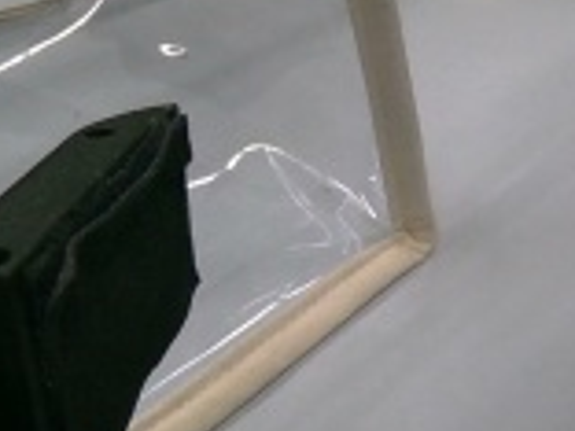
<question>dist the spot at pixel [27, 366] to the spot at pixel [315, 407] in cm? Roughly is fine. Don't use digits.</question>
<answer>Eleven centimetres.</answer>
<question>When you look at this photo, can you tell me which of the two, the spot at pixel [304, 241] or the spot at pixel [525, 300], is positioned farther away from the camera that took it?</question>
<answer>The spot at pixel [304, 241].</answer>
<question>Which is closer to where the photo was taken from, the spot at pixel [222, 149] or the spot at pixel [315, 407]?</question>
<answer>The spot at pixel [315, 407].</answer>
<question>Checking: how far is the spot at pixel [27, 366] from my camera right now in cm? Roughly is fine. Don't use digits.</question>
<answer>Eight centimetres.</answer>
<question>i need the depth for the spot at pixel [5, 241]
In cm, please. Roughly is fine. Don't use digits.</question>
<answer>Eight centimetres.</answer>
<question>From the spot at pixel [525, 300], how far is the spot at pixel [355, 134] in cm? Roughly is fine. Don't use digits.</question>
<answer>Nine centimetres.</answer>
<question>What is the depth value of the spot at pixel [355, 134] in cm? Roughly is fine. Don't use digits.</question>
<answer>Twenty-five centimetres.</answer>
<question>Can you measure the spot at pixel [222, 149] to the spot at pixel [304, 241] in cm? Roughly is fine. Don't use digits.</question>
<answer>Five centimetres.</answer>
